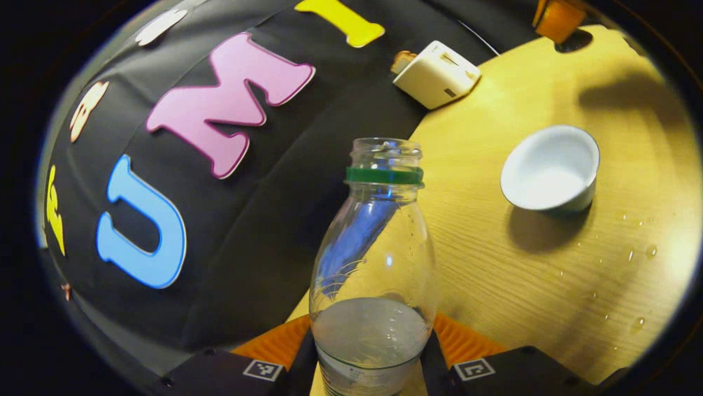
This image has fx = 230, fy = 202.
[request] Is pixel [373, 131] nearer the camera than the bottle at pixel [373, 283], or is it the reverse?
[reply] the bottle at pixel [373, 283]
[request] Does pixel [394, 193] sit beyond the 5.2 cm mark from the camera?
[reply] yes
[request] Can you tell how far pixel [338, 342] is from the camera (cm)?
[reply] 8.1 cm
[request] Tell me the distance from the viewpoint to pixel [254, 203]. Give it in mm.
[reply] 410 mm
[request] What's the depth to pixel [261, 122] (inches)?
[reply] 15.4 in
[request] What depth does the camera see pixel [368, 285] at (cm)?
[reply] 8.0 cm
